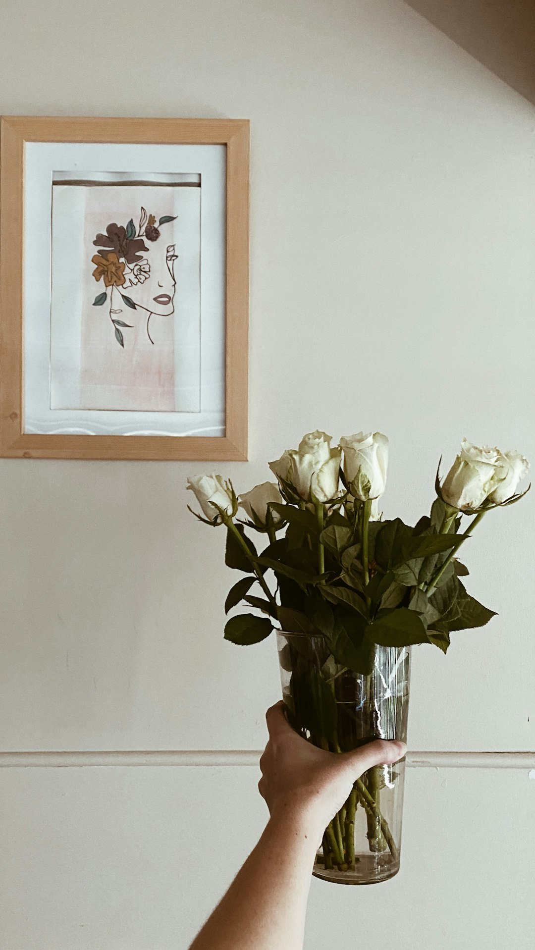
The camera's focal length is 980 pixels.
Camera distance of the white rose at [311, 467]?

It's 90 centimeters away.

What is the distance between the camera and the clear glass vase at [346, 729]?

Its depth is about 91 centimeters.

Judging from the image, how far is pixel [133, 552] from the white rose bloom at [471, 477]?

roughly 48 centimeters

